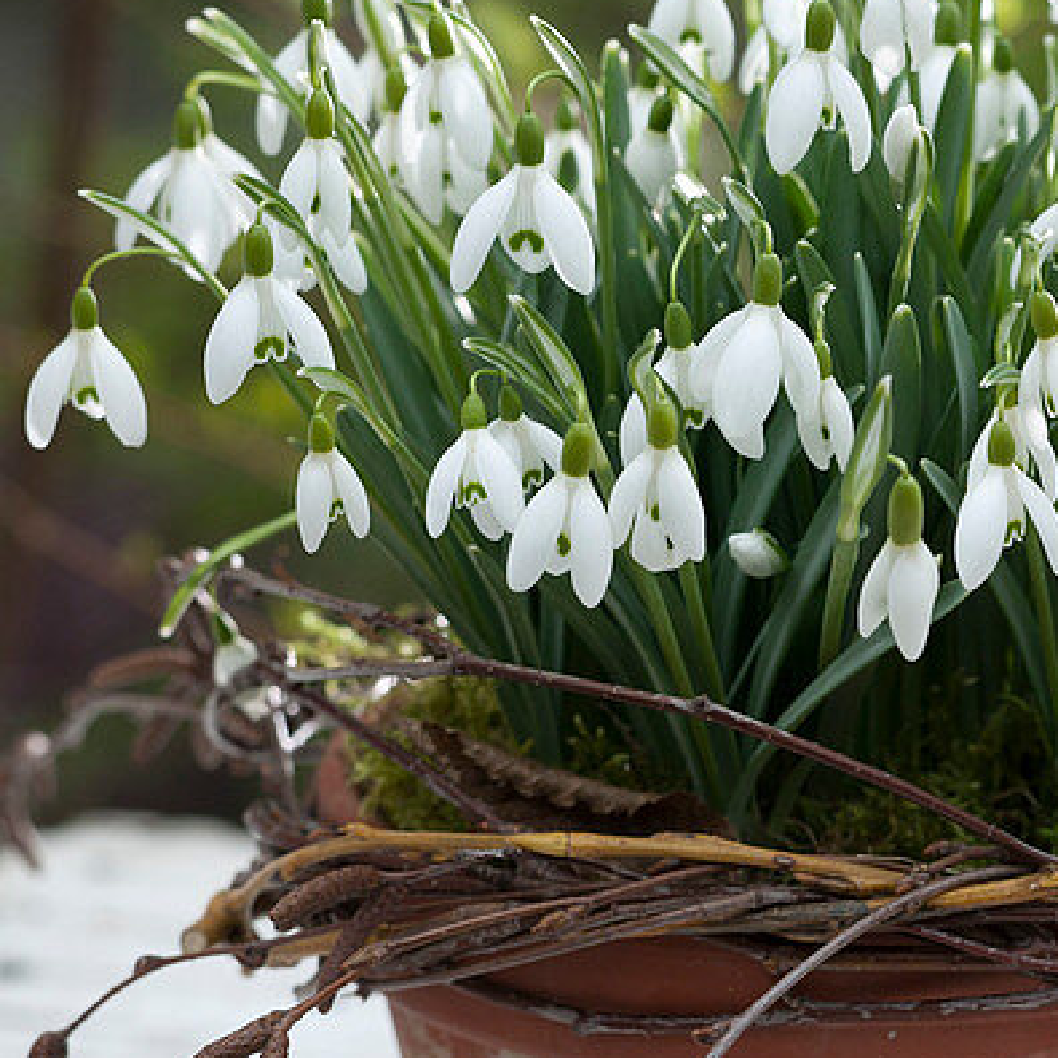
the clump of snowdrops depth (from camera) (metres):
0.67
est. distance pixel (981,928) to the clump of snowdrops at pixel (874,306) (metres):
0.10
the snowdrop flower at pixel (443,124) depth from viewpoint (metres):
0.66
